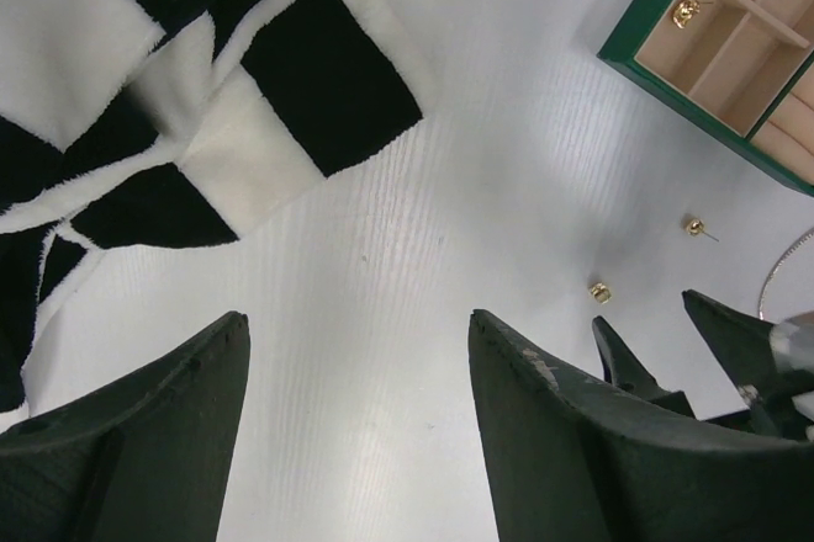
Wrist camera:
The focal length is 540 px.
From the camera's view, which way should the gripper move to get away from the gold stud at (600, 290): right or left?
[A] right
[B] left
B
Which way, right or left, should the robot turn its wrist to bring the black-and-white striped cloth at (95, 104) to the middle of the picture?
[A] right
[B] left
B
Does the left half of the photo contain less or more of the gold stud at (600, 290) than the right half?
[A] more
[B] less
B
